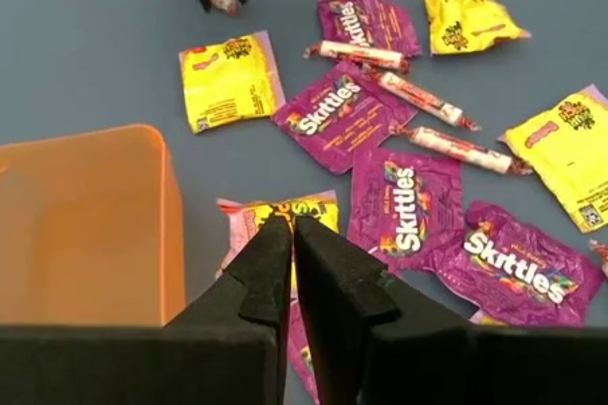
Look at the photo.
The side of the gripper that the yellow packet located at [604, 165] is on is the right.
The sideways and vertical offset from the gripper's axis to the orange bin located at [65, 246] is 14.1 centimeters to the left and 9.9 centimeters down.
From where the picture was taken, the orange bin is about 30.3 centimeters away.
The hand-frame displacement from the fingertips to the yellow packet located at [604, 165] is 21.5 centimeters to the right, 3.7 centimeters down and 16.4 centimeters forward.
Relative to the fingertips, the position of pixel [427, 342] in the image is lower.
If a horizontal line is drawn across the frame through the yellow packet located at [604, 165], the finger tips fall below it.
